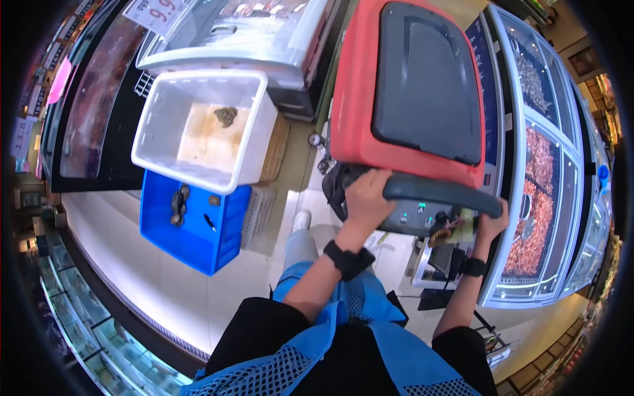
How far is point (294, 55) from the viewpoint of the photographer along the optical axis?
622 mm

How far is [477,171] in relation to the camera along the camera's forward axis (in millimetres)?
416

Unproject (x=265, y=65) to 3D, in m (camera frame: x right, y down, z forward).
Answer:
(-0.197, -0.438, 0.594)

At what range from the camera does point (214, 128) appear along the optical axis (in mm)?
974

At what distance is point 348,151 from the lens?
0.469 m

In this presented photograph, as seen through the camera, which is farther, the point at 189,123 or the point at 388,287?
the point at 388,287

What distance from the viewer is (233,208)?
805mm

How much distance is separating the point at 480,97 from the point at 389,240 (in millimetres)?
1040

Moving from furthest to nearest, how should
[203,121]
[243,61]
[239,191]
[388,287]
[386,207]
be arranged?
[388,287]
[203,121]
[239,191]
[243,61]
[386,207]

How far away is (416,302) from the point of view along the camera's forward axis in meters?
1.286

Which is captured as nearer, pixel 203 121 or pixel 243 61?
pixel 243 61

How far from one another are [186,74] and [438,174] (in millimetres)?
1027

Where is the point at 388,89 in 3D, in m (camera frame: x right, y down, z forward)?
(0.147, -0.224, 0.394)

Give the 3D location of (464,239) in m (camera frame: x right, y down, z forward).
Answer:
(0.364, 0.126, 0.411)

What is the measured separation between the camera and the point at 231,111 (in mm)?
928

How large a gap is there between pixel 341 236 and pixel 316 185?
90.8cm

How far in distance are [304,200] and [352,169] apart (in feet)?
2.668

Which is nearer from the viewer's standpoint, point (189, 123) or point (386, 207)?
point (386, 207)

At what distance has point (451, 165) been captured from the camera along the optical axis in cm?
40.7

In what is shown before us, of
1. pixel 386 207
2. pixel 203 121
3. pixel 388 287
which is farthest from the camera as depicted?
pixel 388 287

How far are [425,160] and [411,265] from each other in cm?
112.0

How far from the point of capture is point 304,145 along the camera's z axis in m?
1.206

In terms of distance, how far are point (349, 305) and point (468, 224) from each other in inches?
13.54
